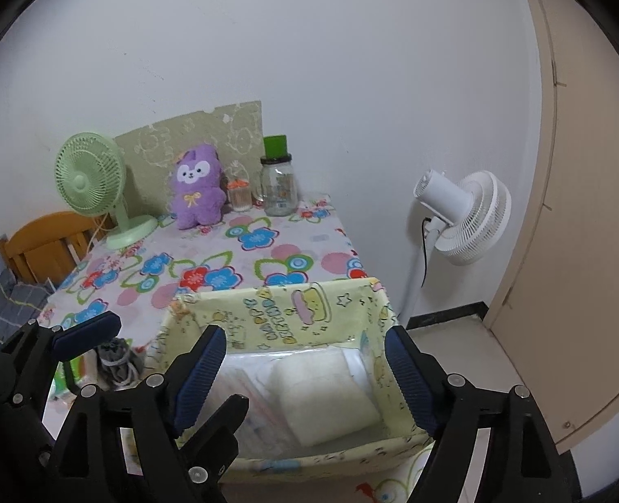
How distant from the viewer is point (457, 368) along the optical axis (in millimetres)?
930

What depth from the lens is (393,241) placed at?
835 millimetres

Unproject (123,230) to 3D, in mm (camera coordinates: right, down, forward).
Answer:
(-513, -65, 559)

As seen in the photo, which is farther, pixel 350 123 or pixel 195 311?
pixel 350 123

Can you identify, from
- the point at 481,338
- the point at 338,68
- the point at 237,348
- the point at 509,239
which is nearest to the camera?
the point at 237,348

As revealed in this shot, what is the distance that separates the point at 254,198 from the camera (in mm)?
677

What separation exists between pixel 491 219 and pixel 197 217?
2.328ft

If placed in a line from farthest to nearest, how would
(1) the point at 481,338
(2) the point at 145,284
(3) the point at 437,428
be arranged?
(1) the point at 481,338 → (2) the point at 145,284 → (3) the point at 437,428

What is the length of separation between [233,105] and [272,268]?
464 mm

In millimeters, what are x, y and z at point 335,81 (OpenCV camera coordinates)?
(71, -453, 557)

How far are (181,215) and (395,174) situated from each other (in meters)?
0.609

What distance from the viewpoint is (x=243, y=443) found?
0.159 metres

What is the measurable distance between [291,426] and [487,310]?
1.353m

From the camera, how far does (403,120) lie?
625mm

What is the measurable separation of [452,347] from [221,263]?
45.04 inches

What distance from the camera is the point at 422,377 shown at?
0.072m

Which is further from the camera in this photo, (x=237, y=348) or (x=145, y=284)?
(x=145, y=284)

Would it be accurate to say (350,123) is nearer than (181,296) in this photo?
No

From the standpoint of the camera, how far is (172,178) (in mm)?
638

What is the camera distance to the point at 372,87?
0.570 m

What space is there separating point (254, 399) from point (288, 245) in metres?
0.309

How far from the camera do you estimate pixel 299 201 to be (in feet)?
2.184

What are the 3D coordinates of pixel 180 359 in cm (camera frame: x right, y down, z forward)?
(-4.8, 4.0, 7.9)
